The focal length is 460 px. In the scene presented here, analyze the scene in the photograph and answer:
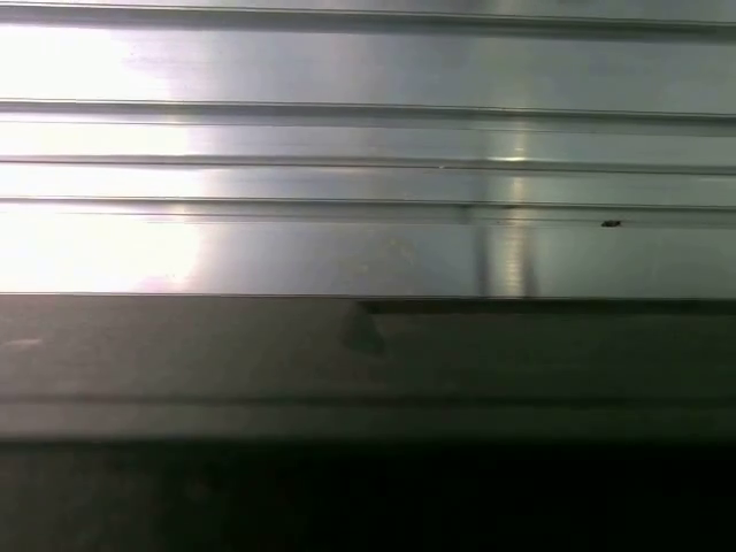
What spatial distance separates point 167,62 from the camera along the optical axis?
187 mm

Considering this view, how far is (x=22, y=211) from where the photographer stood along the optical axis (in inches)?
7.79

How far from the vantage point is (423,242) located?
0.684 ft

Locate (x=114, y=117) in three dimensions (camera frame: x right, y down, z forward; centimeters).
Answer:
(-10.6, -6.8, 19.0)

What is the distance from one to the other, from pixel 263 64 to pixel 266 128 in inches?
0.99

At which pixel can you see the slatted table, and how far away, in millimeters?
(368, 138), 195 millimeters

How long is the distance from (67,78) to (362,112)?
0.402 ft

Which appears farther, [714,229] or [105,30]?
[714,229]

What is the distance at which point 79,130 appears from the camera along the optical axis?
19.1 cm

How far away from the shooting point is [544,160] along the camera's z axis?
0.199m

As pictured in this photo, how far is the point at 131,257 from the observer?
0.672ft

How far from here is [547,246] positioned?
21.0cm

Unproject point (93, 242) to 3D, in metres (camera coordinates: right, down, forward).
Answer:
(-0.122, -0.017, 0.202)

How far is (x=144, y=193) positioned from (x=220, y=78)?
0.195ft

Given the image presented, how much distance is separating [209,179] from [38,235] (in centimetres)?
8.1

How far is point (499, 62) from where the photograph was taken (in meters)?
0.190
